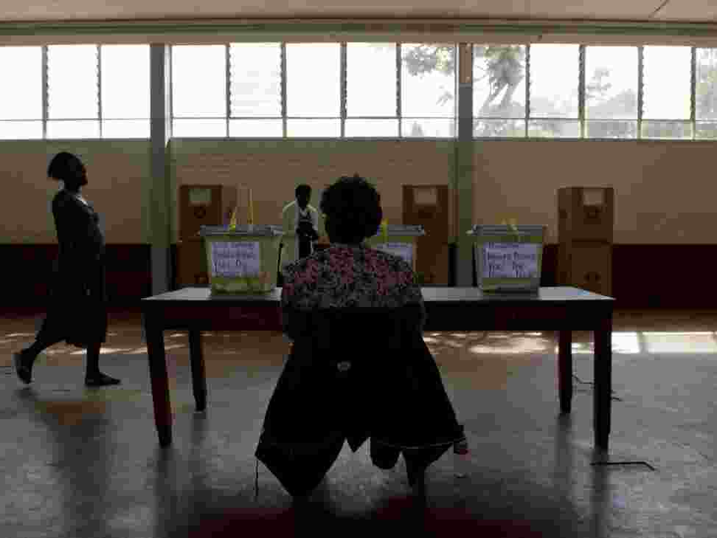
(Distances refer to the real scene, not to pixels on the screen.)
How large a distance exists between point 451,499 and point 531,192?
7.43 m

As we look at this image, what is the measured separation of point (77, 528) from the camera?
7.10ft

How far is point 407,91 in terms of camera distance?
975cm

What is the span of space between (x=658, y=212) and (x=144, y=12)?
21.4 ft

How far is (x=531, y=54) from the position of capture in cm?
981

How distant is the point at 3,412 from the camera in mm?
3744

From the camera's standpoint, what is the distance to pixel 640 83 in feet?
32.1

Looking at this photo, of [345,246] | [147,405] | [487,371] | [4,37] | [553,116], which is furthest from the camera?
[553,116]

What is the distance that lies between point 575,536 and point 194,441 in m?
1.68

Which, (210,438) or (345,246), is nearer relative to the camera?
(345,246)

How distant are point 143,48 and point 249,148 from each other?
6.45 ft

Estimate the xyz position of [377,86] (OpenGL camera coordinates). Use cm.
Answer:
(25, 238, -976)

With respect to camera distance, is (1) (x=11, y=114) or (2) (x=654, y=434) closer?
(2) (x=654, y=434)

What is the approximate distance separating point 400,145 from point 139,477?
7.34m

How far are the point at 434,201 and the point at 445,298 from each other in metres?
5.56

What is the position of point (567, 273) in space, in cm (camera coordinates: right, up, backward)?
(214, -5, -766)

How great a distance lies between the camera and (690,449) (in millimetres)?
2965

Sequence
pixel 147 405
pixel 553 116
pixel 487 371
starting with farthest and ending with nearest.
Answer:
pixel 553 116 → pixel 487 371 → pixel 147 405

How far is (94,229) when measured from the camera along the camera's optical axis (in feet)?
14.2

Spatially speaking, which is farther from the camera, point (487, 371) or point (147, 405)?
point (487, 371)

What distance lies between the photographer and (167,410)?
308 cm

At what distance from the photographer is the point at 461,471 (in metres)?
2.71

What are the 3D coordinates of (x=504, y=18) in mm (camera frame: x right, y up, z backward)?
(1300, 2220, -6641)
